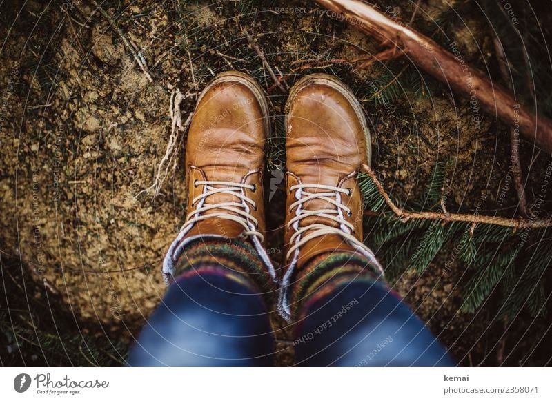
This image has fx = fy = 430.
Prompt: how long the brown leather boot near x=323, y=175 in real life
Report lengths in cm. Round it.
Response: 26

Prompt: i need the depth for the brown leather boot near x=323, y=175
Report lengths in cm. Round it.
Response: 47

